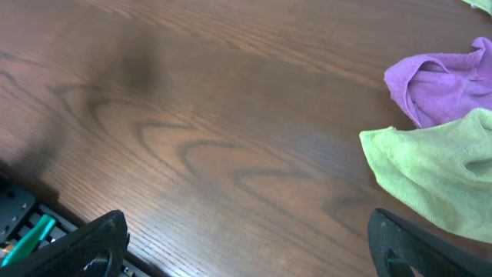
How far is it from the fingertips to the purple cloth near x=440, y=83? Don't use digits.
thirty-nine centimetres

